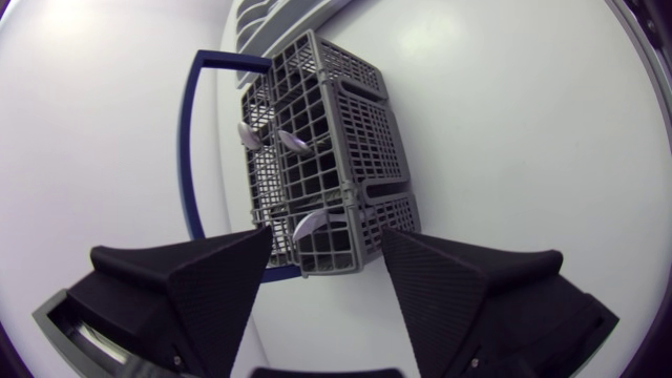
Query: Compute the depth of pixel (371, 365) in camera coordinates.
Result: Approx. 28.4 centimeters.
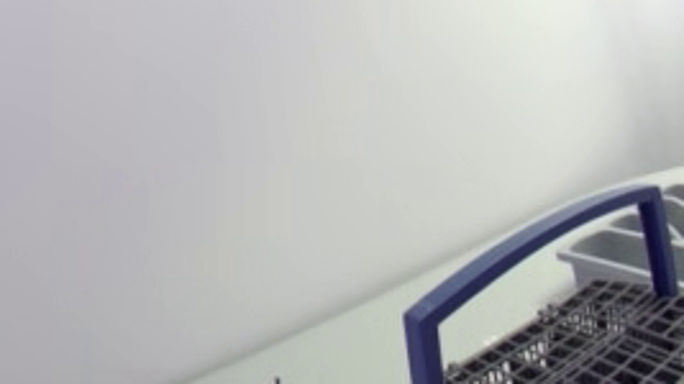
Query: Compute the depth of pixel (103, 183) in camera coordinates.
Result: Approx. 70.7 centimeters.
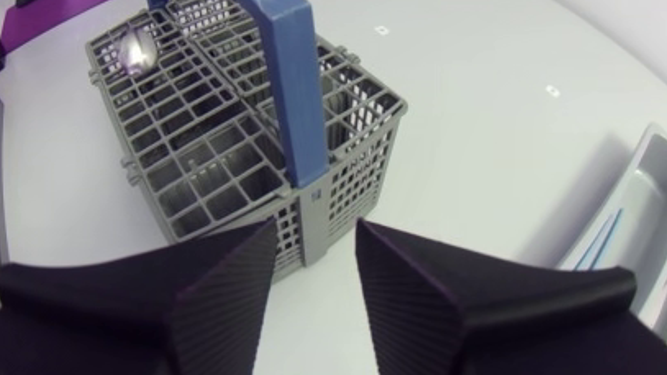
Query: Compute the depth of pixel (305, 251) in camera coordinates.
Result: Approx. 24.6 centimeters.
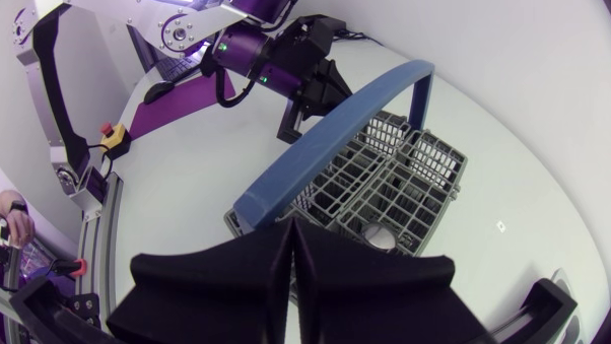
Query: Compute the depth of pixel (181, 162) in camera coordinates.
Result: Approx. 42.1 centimeters.
